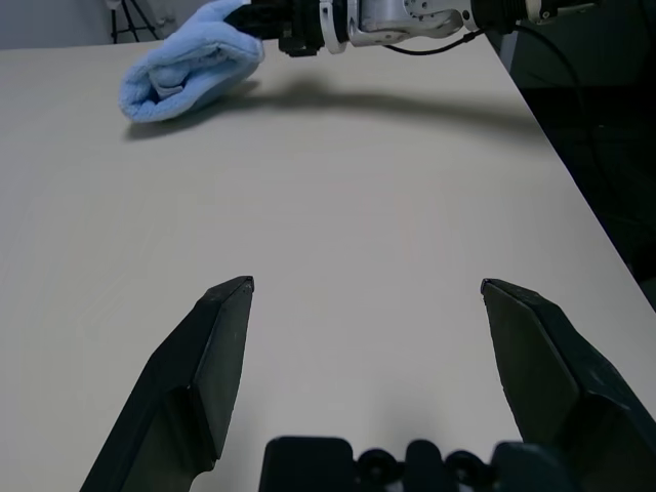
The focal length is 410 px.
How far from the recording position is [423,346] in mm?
225

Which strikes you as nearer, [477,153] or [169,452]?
[169,452]

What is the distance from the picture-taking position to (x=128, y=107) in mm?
433

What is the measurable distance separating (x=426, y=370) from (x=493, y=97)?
0.367m

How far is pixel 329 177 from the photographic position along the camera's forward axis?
0.358 meters

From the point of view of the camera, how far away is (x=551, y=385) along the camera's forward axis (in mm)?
81

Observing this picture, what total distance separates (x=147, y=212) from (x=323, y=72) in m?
0.340

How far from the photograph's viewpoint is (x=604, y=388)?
71 mm

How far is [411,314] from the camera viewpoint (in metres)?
0.242

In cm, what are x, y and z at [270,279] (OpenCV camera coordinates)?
(-3.8, 2.0, 27.1)

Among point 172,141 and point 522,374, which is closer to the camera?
point 522,374

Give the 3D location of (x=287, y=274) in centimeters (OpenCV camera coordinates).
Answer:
(-2.7, 1.6, 27.3)

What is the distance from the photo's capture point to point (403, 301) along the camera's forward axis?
0.818 feet

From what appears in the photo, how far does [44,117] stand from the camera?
0.523 m

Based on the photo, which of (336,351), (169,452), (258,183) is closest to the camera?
(169,452)

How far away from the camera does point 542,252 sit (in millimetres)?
273

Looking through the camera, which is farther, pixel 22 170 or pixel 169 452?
pixel 22 170

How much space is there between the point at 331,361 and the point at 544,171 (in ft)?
0.842

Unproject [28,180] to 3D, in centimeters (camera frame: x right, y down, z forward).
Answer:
(-29.3, -6.8, 39.5)

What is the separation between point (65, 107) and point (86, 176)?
227 millimetres

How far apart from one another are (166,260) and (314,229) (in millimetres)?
109

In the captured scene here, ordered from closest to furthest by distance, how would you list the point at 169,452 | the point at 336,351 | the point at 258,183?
the point at 169,452 < the point at 336,351 < the point at 258,183

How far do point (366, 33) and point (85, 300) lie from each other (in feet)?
1.120
